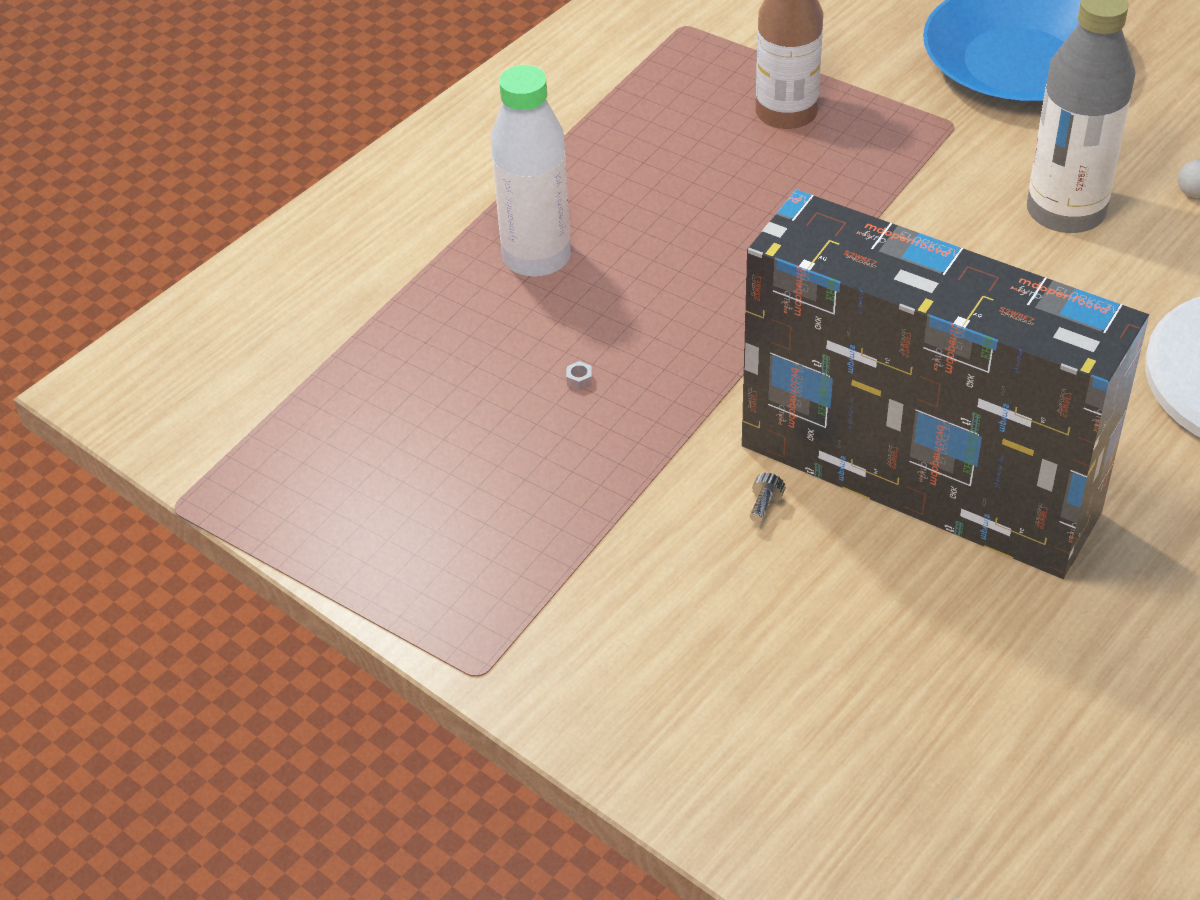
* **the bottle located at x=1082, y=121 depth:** 1.27 meters.
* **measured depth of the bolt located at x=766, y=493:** 1.17 meters.
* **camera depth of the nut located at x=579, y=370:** 1.26 meters.
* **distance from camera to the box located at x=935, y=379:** 1.08 meters.
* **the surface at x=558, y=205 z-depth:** 1.29 meters.
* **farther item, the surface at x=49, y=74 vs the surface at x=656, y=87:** The surface at x=49, y=74.
